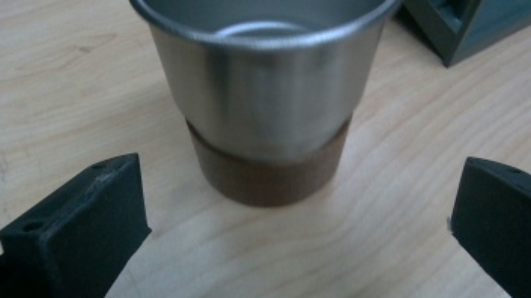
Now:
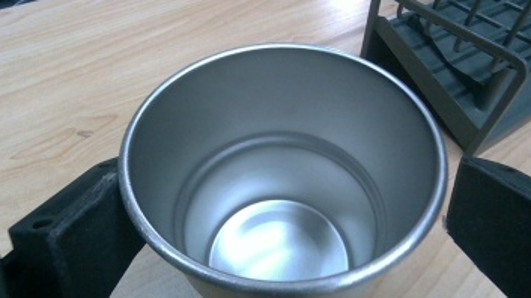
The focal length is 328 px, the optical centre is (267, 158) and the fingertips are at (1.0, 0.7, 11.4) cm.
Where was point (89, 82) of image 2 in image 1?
[88, 7]
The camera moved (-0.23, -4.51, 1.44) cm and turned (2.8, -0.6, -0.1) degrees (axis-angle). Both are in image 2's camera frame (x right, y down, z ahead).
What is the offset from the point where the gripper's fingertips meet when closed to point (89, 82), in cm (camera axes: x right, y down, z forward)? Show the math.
Same point in image 1: (88, 7)
Lens distortion: small
Without the rotation = (88, 7) rotated by (-2.8, 0.6, 0.1) degrees = (96, 26)
Disparity in y = 26 - 82 = -56 px
Pixels from centre = 26 - 158 = -132 px
Depth = (focal length × move down - pixels from centre × move ahead) / disparity = (328 × (-4.51) - (-132) × 1.44) / (-56) = (-1479.28 - (-190.08)) / (-56) = -1289.2 / (-56) = 23.0 cm
Right of the camera = (x - centre x) × depth / focal length = (89 - 267) × 23.0 / 328 = -12.5 cm
Down from the camera = (y - centre y) × depth / focal length = (82 - 158) × 23.0 / 328 = -5.3 cm
Offset = (right, down, depth) - fingertips = (-12.5, -5.3, 23.0) - (1.0, 0.7, 11.4) = (-13.5, -6.0, 11.6) cm
Would closing now pinch that exact spot? no
